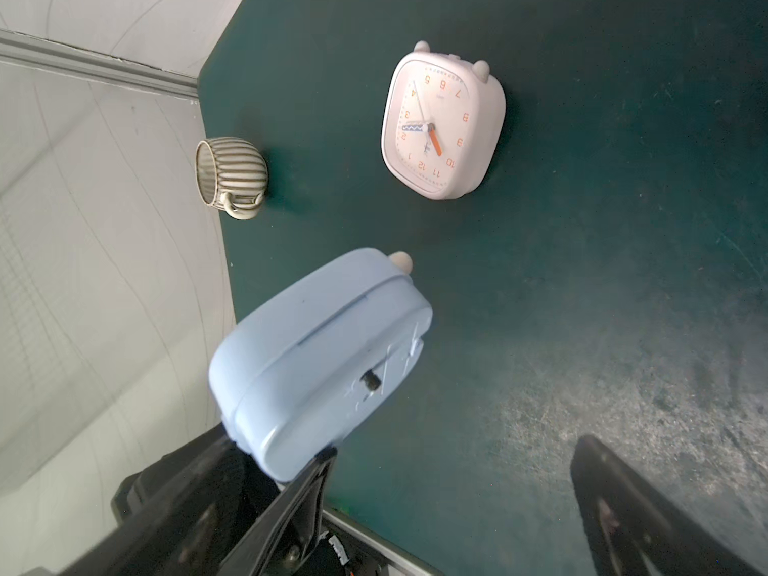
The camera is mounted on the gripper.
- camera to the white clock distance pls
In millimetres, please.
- 245 mm
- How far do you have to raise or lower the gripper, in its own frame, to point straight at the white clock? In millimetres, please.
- Up 79 mm
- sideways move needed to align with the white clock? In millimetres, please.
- Right 33 mm
